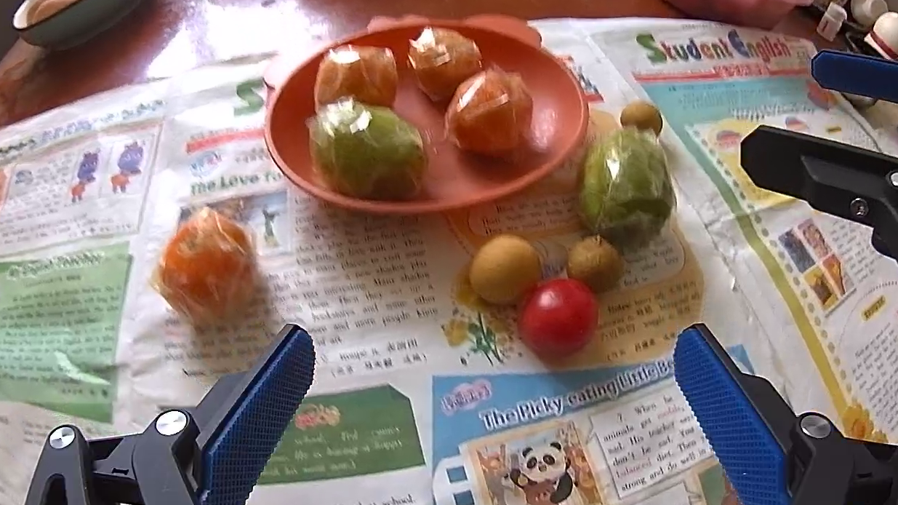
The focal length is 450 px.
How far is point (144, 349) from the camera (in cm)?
13.9
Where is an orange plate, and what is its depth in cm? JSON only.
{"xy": [457, 180], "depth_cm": 20.9}
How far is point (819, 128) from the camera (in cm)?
29.2
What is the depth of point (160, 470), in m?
0.05
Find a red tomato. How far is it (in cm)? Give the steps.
Position in the image: (558, 314)
Edge pixels: (518, 318), (597, 318)
Size in the image = 597 - 518 = 79 px
True size ~ 2.9 cm
Distance from the camera = focal length * true size / size in the image = 450 * 2.9 / 79 = 16.5 cm
